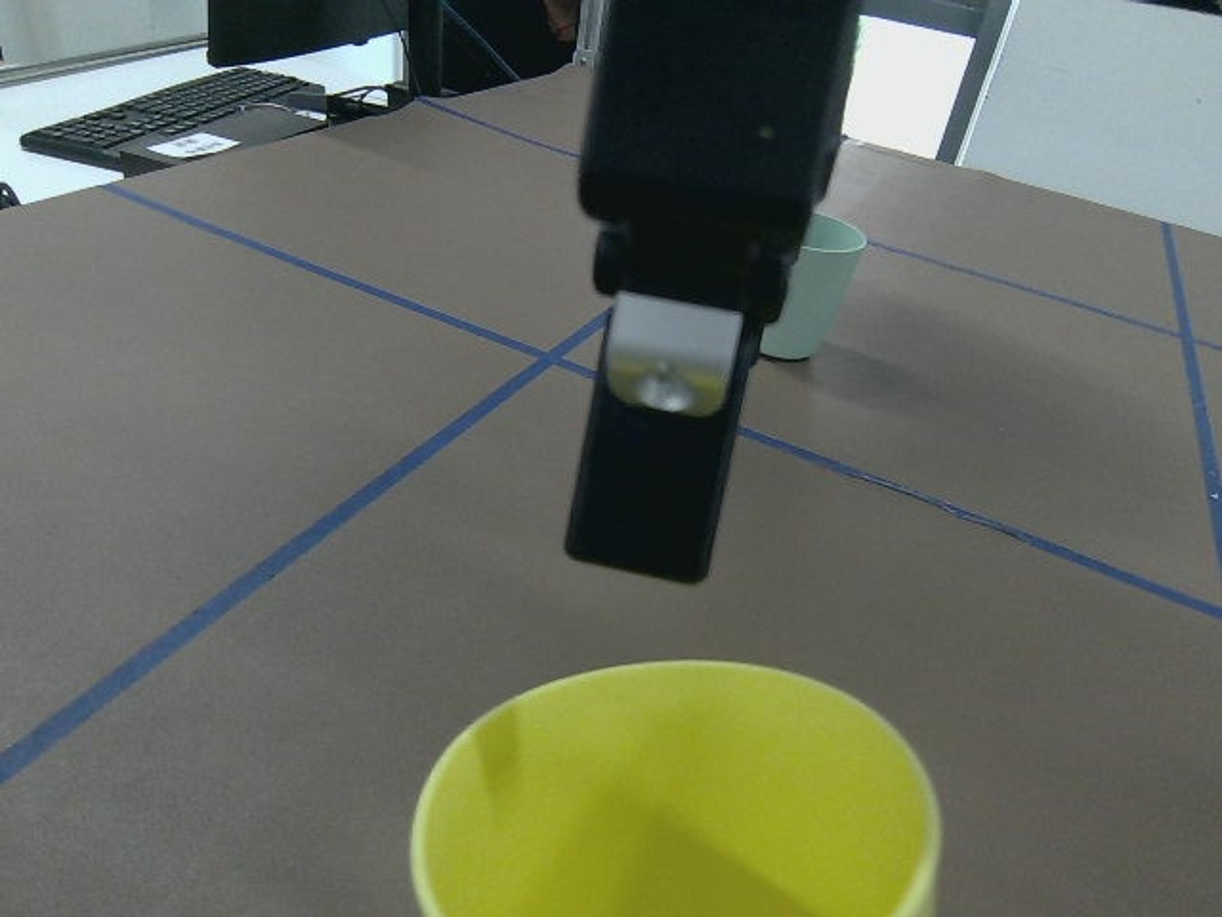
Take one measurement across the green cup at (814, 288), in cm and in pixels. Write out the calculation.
Physical size ~ 10.3 cm
Opposite edges: (786, 360), (842, 222)
Size in the image = sqrt((842 - 786)**2 + (360 - 222)**2) = 149 px
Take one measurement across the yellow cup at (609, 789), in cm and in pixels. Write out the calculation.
Physical size ~ 7.7 cm
Opposite edges: (424, 789), (930, 789)
Size in the image = 930 - 424 = 506 px
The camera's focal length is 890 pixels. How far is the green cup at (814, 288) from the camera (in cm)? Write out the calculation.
Distance = focal length * physical size / size in the image = 890 * 10.3 / 149 = 61.5 cm
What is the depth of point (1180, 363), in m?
0.712
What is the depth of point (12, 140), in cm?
97.0
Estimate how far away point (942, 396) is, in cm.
60.0
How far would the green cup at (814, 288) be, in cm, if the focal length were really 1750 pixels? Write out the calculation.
Distance = focal length * physical size / size in the image = 1750 * 10.3 / 149 = 121.0 cm
